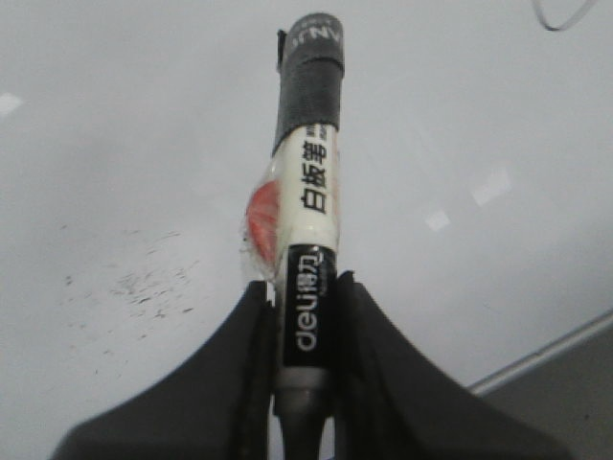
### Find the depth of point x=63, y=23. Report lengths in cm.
I'd say 24.9 centimetres.

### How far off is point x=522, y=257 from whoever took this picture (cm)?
It's roughly 37.7 centimetres from the lens.

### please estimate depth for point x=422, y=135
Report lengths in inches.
Looks like 12.5 inches.

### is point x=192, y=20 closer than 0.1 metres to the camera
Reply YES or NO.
NO

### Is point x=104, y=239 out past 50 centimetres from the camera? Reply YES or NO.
NO

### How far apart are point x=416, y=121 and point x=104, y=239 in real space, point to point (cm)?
They're about 21.8 centimetres apart.

